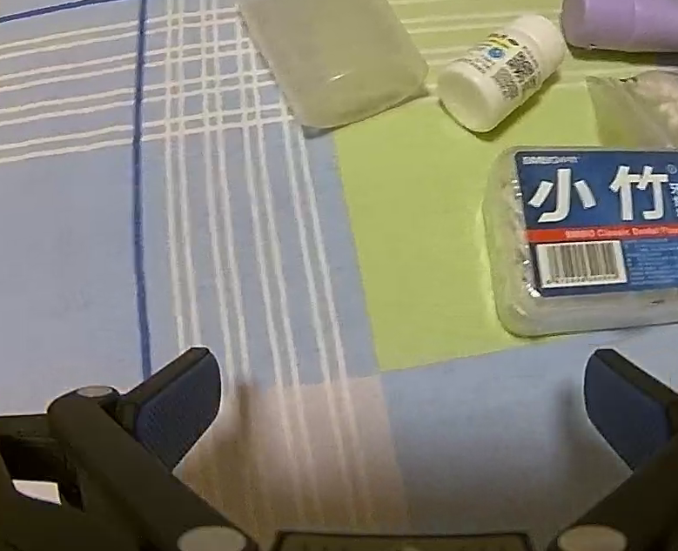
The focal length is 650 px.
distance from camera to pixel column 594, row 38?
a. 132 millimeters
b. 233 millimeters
b. 233 millimeters
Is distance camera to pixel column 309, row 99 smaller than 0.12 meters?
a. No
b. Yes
a. No
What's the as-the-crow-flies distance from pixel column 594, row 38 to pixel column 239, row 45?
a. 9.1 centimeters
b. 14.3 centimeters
b. 14.3 centimeters
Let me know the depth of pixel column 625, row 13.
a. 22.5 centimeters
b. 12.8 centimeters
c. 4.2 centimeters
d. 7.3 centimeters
a. 22.5 centimeters
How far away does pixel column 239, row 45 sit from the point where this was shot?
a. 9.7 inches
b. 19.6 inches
a. 9.7 inches
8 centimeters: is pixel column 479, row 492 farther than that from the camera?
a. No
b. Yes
b. Yes
